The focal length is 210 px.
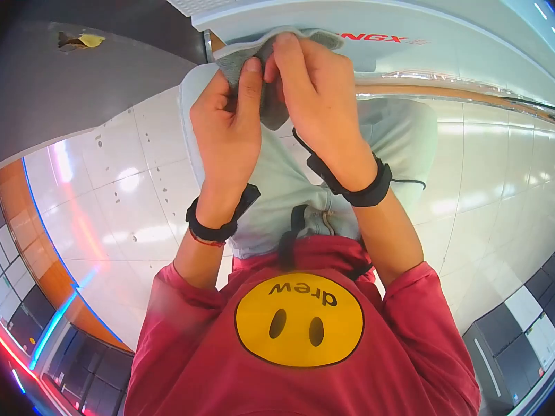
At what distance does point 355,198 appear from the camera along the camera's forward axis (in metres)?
0.223

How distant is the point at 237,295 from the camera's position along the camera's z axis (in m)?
0.309

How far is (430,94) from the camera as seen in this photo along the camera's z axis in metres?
0.715

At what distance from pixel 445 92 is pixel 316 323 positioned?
1.154 m

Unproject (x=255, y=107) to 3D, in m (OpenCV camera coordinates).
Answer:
(-0.021, -0.092, 0.180)

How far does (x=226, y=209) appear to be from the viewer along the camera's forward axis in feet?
0.761

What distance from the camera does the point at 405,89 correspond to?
0.731 m

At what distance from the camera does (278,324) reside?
23.8cm

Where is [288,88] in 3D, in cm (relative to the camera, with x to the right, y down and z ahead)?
(0.8, -9.4, 14.9)

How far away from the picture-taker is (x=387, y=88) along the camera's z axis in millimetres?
748

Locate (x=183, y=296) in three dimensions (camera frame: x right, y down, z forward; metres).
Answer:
(-0.137, 0.130, 0.270)

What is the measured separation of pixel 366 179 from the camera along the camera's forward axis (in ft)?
0.659

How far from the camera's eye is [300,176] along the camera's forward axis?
0.419 m
